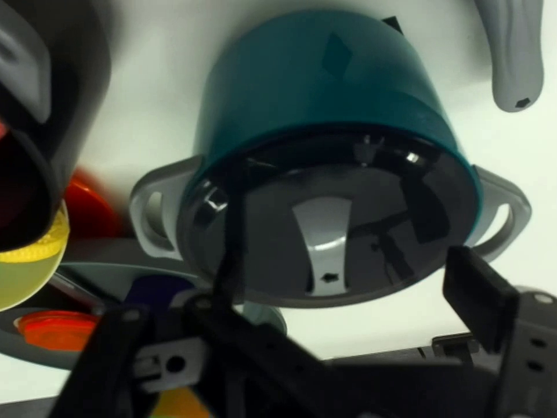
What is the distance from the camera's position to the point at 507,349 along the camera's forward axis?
0.306 ft

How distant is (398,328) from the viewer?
1.419 feet

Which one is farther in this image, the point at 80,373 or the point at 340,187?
the point at 340,187

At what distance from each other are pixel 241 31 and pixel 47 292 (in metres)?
0.24

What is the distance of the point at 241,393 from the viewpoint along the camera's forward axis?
100mm

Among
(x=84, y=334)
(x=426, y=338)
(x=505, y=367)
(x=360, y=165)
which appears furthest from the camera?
(x=426, y=338)

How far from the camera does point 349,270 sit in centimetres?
16.8

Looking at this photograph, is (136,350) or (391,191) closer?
(136,350)

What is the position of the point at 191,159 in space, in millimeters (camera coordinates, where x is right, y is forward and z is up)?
(-29, 141, 17)

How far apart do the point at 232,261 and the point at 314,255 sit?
3.0cm

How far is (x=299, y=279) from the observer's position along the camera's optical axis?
6.74 inches

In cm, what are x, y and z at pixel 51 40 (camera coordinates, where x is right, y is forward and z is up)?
(-6.5, 12.0, 4.8)

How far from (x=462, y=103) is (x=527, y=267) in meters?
0.19

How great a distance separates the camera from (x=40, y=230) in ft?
0.48

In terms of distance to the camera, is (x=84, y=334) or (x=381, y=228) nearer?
(x=381, y=228)

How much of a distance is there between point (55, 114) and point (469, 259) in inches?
5.53

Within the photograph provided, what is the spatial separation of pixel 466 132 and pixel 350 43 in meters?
0.11

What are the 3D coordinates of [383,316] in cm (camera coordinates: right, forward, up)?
(10.0, 41.1, -10.3)

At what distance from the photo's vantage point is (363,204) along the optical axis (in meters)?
0.14

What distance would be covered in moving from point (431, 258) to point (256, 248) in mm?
70

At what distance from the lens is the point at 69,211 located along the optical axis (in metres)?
0.25

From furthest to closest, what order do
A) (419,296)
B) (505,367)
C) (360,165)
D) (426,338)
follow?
(426,338), (419,296), (360,165), (505,367)

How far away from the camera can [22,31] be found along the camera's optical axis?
0.316ft
